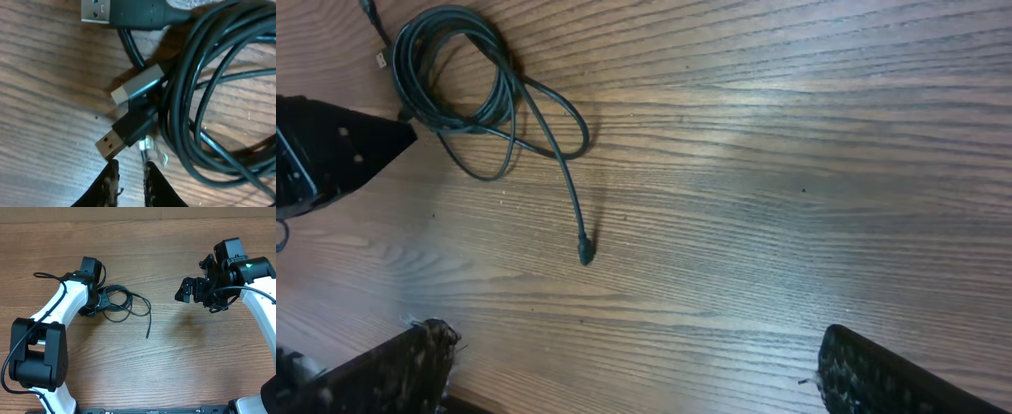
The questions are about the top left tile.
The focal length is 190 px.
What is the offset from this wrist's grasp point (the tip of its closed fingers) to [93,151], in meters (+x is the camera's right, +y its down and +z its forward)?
(-0.026, -0.003, 0.024)

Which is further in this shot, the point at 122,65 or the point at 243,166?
the point at 243,166

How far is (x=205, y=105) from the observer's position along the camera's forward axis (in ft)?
0.342

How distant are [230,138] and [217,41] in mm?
68

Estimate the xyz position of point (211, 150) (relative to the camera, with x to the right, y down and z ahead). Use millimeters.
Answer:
(49, 31, 125)

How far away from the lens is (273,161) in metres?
0.126

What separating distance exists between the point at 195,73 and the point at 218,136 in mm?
56

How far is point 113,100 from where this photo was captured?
10.9 centimetres

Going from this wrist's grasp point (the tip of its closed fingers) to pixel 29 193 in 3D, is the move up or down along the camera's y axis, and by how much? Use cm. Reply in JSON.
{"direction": "down", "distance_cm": 2.8}

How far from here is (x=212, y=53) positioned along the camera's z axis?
9.2cm

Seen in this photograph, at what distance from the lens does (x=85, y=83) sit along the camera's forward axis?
0.343ft

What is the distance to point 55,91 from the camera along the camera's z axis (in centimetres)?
10.4

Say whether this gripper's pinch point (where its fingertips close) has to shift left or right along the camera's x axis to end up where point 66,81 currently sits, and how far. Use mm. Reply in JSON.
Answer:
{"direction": "left", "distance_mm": 37}

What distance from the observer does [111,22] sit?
86 millimetres

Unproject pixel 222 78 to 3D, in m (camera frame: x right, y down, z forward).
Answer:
(0.048, -0.014, 0.107)

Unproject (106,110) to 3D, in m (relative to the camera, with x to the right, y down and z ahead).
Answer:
(-0.019, 0.004, 0.111)

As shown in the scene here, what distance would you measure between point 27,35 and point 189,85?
8.6 centimetres

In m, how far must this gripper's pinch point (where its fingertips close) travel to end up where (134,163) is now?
0.031

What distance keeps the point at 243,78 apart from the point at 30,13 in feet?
0.401

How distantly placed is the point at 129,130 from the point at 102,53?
43 mm

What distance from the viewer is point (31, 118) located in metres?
0.108

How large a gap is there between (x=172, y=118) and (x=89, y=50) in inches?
2.23

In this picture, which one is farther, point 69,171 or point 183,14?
point 69,171

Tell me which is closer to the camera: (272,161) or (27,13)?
(27,13)

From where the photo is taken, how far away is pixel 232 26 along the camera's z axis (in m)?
0.089
